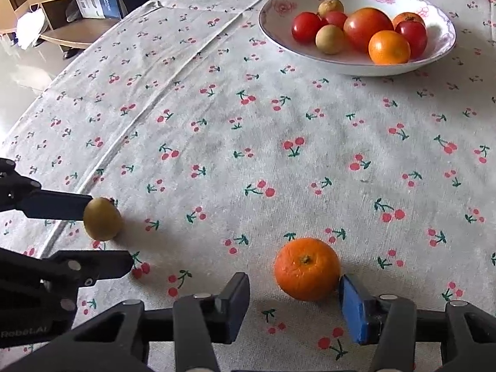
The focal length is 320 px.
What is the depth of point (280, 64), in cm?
27.1
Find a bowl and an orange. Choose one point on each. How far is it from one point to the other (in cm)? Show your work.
Bowl: pixel (444, 48), depth ≈ 22.9 cm
Orange: pixel (307, 268), depth ≈ 13.6 cm
Gap in the image plane ≈ 20.0 cm
Depth gap = 22.9 - 13.6 = 9.3 cm
Total distance = sqrt(gap in the image plane^2 + depth gap^2) = sqrt(20.0^2 + 9.3^2) = 22.1 cm
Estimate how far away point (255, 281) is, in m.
0.174
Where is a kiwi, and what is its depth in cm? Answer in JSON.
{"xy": [102, 218], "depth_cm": 17.4}
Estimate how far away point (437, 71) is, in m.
0.258
